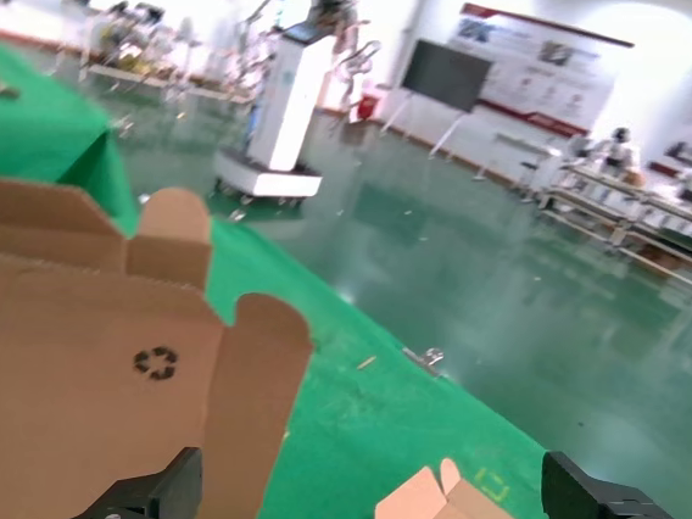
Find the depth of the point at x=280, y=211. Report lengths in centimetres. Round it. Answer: 335
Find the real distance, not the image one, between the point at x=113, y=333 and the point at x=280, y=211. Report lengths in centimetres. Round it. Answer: 313
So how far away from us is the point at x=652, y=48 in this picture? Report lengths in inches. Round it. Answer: 199
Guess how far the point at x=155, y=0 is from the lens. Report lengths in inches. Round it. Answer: 182
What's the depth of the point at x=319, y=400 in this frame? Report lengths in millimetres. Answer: 611
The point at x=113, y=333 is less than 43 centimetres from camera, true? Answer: Yes
